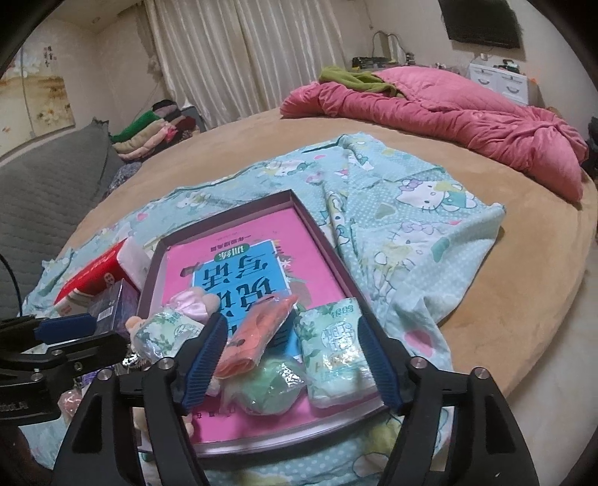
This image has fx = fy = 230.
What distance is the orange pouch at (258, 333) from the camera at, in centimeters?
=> ~14.3 centimeters.
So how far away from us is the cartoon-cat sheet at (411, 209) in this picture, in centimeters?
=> ~28.0 centimeters.
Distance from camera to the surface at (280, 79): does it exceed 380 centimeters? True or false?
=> False.
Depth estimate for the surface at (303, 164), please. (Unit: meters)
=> ~0.476 meters.
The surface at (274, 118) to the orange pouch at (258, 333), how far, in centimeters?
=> ~125.9 centimeters.
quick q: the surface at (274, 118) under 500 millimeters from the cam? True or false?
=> False.
